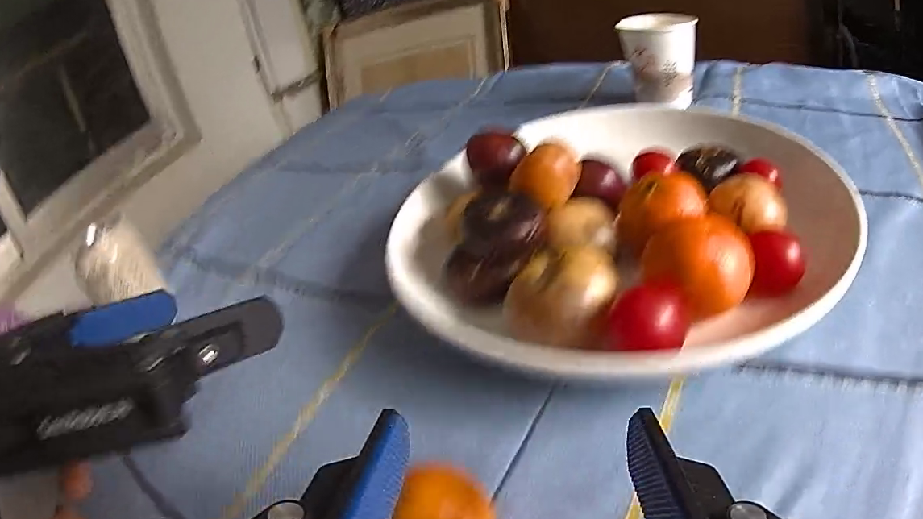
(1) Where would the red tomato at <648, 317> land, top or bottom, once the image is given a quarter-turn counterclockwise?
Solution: top
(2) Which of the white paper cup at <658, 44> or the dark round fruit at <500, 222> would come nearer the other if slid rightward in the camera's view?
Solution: the dark round fruit
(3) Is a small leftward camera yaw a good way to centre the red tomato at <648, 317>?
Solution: no
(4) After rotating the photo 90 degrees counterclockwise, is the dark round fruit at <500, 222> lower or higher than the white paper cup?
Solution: lower
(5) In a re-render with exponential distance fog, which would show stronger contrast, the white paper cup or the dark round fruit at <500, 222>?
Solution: the dark round fruit
